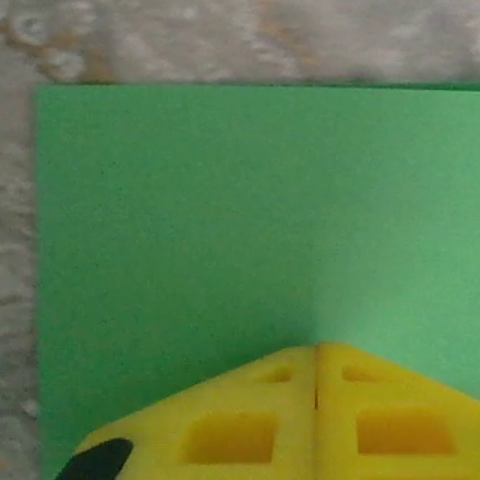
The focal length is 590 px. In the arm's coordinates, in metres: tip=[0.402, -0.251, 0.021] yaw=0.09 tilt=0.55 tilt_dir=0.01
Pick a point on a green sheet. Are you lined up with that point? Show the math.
Green sheet: at (225, 224)
Spot straight below the gripper: (296, 357)
Offset right in the picture ≈ -0.011 m
Offset up in the picture ≈ 0.032 m
Picture right, in the arm's axes = (cos(yaw), sin(yaw)) = (cos(0.09), sin(0.09)) = (0.996, 0.090)
Picture up, in the arm's axes = (-sin(yaw), cos(yaw)) = (-0.090, 0.996)
Move = offset right × picture right + offset up × picture up = -0.011 × (0.996, 0.090) + 0.032 × (-0.090, 0.996) = (-0.014, 0.031) m
New position = tip + move = (0.402, -0.251) + (-0.014, 0.031) = (0.388, -0.220) m
Length of the move = √((-0.014)² + 0.031²) = 0.034 m
Lined up (within 0.02 m)? 0.034 ≥ 0.02, so no
